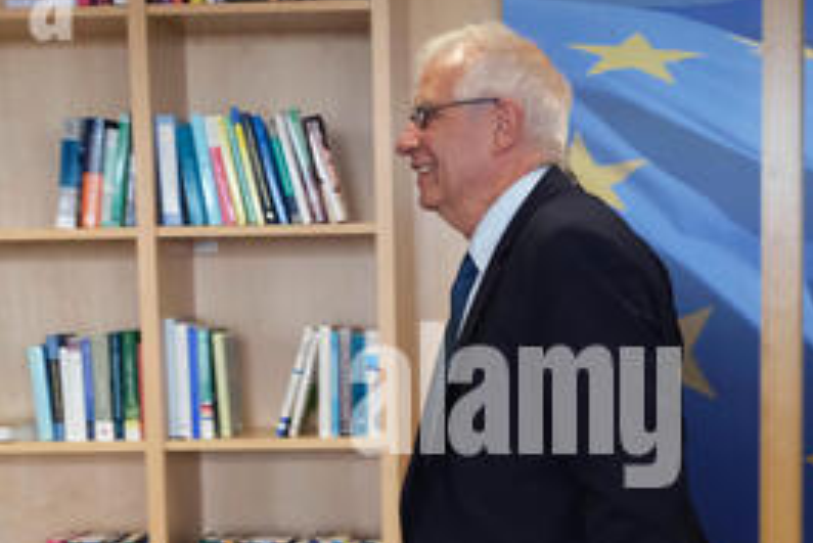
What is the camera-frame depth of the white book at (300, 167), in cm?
266.8
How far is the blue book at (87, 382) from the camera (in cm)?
273.3
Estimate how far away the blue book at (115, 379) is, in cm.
271.4
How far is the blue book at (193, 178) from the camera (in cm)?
267.2
